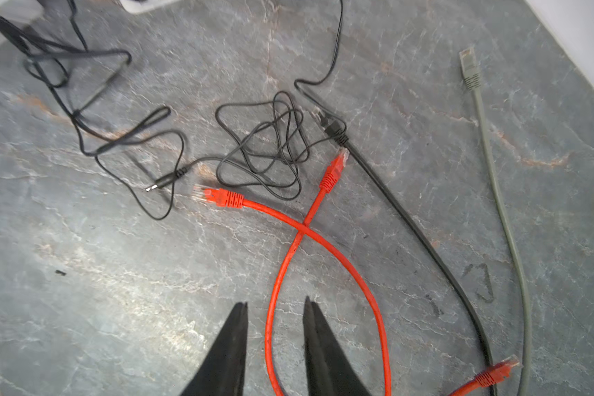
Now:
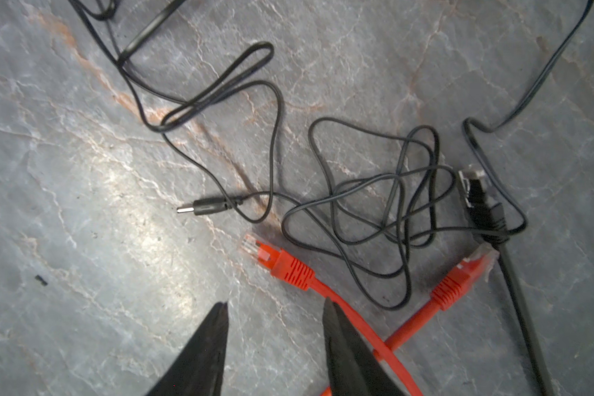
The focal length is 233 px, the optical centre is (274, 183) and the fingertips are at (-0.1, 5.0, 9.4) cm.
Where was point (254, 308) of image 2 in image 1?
[217, 238]
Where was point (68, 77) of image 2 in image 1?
[48, 130]
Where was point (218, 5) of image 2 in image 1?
[136, 60]
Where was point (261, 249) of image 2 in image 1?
[205, 190]
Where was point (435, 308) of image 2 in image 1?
[324, 193]
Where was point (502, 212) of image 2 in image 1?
[338, 125]
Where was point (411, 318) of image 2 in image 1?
[311, 204]
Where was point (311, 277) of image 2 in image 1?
[242, 197]
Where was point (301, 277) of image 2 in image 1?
[236, 200]
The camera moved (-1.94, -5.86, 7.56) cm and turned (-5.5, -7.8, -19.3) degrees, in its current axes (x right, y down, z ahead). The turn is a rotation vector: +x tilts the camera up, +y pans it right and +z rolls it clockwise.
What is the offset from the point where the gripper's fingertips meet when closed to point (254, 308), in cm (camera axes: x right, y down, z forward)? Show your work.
Match in image 1: (217, 238)
Lens distortion: small
Corrected for the turn = (217, 238) rotated by (5.5, 7.8, 19.3) degrees = (239, 198)
Disparity in y = 198 - 308 = -110 px
Pixels from centre = 198 - 183 = 15 px
Depth = (focal length × move down - pixels from centre × move ahead) / disparity = (233 × (-5.86) - 15 × 7.56) / (-110) = (-1365.38 - 113.4) / (-110) = -1478.78 / (-110) = 13.4 cm
Right of the camera ≈ -1.2 cm
Down from the camera ≈ 6.7 cm
From the fingertips = (right, down, depth) - fingertips = (-1.2, 6.7, 13.4) - (-0.1, 5.0, 9.4) = (-1.1, 1.7, 4.0) cm
If I closed now, would that point be between the fingertips? no
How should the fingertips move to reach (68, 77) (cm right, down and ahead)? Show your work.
Match in image 1: (48, 130)
Lens distortion: small
Corrected for the turn = (48, 130) rotated by (5.5, 7.8, 19.3) degrees = (125, 51)
Disparity in x = 125 - 68 = 57 px
Pixels from centre = 125 - 274 = -149 px
Depth = (focal length × move right - pixels from centre × move ahead) / disparity = (233 × (-1.94) - (-149) × 7.56) / 57 = (-452.02 - (-1126.44)) / 57 = 674.42 / 57 = 11.8 cm
Right of the camera ≈ -10.5 cm
Down from the camera ≈ -5.1 cm
From the fingertips = (right, down, depth) - fingertips = (-10.5, -5.1, 11.8) - (-0.1, 5.0, 9.4) = (-10.4, -10.1, 2.4) cm
If I closed now, would that point be between the fingertips? no
